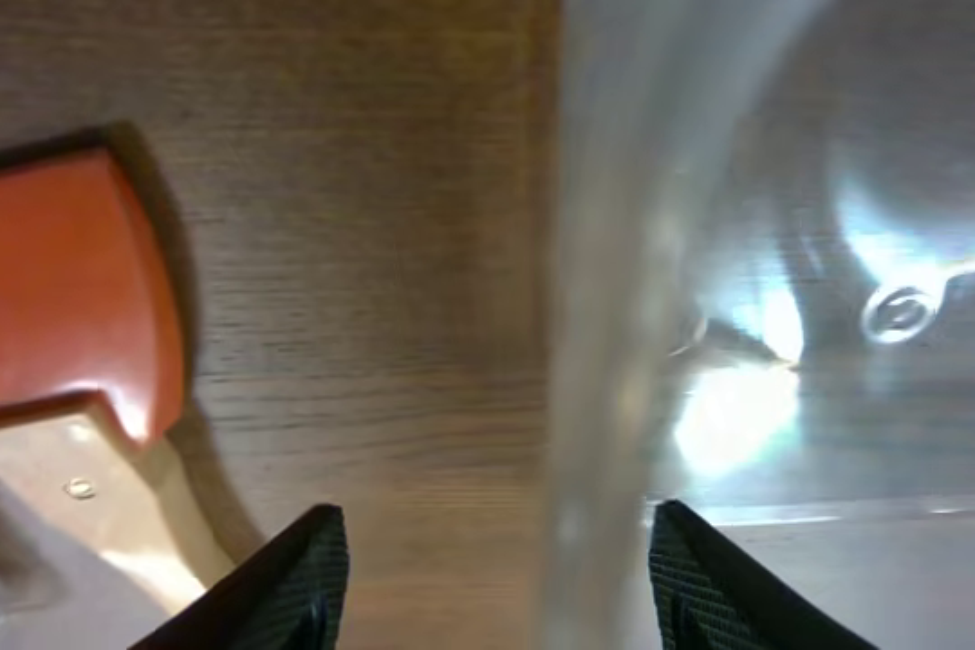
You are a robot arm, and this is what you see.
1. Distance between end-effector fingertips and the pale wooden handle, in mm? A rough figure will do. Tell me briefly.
approx 119 mm
